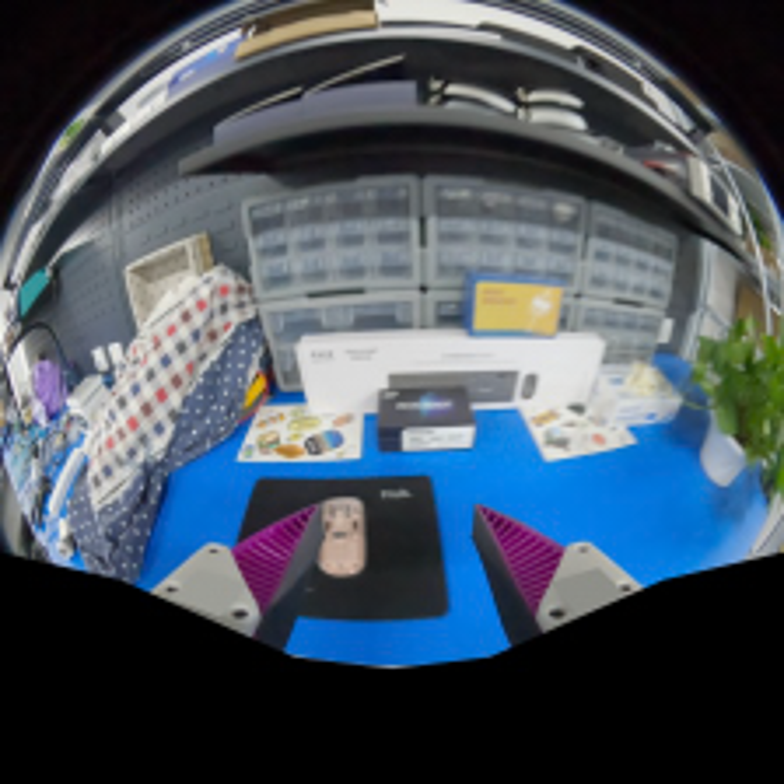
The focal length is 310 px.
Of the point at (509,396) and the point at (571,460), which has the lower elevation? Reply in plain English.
It's the point at (571,460).

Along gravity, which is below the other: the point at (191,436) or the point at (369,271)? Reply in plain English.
The point at (191,436) is lower.

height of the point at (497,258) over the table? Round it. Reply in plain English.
It's 26 centimetres up.

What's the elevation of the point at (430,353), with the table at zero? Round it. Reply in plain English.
Its height is 12 centimetres.

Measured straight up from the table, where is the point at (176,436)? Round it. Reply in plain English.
Its height is 6 centimetres.

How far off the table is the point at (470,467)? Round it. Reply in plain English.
It's 0 centimetres up.

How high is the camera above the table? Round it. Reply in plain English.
The camera is at 34 centimetres.

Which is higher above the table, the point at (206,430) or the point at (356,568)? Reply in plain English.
It's the point at (206,430).

